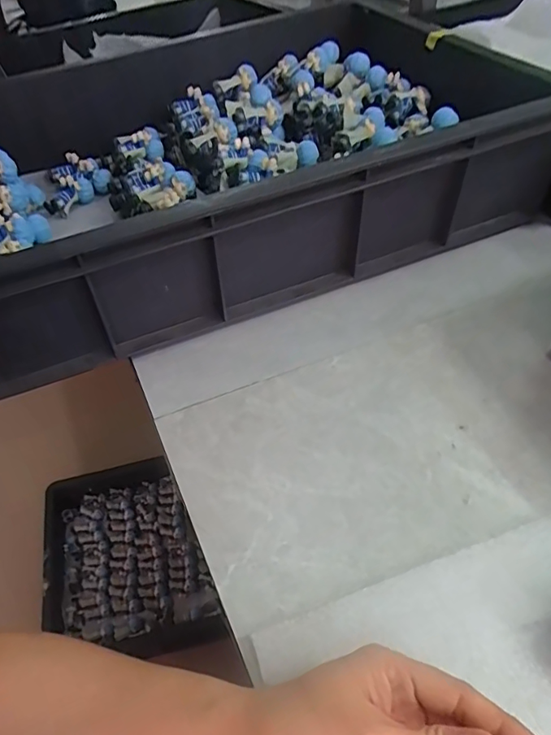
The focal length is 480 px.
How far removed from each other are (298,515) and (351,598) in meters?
0.07

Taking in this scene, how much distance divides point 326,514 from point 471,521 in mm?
95

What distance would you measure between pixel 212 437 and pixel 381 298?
0.22 metres

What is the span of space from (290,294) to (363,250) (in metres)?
0.08

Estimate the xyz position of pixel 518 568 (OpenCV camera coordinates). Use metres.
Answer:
(0.147, 0.123, 0.293)

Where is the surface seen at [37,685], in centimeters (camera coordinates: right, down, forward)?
(-12.7, 17.0, 23.1)

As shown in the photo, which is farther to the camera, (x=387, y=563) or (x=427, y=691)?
(x=387, y=563)

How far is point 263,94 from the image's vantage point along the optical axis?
2.054 ft

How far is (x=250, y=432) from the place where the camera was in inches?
14.75

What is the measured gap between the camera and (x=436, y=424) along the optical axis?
37.9 cm

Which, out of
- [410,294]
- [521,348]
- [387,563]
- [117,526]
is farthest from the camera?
[117,526]

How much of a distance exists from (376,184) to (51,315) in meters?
0.28

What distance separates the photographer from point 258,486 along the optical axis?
1.122 feet

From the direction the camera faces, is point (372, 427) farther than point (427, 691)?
Yes

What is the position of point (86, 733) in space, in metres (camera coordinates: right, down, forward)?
(-0.096, 0.187, 0.218)

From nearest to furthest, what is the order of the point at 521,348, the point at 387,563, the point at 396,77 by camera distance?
the point at 387,563 < the point at 521,348 < the point at 396,77

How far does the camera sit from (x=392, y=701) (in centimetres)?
20.5

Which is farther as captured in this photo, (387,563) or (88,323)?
(88,323)

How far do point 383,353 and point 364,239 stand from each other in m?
0.11

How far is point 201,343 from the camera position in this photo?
450mm

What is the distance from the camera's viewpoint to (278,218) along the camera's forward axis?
0.41 meters

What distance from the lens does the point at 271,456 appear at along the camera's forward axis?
358mm

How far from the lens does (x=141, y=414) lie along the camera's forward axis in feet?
5.15
